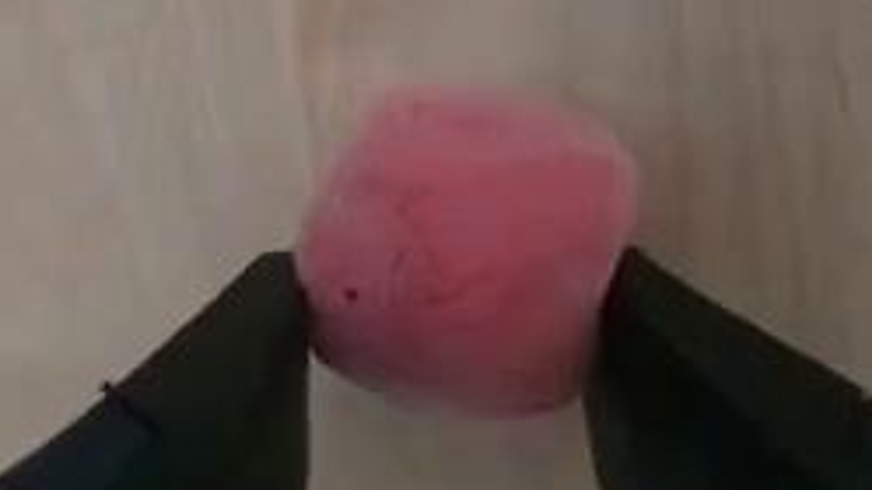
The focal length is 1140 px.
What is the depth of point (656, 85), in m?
0.111
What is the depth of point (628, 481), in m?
0.090
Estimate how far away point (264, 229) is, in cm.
12.4
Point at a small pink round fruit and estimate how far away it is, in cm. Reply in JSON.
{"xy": [464, 236], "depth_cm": 9.2}
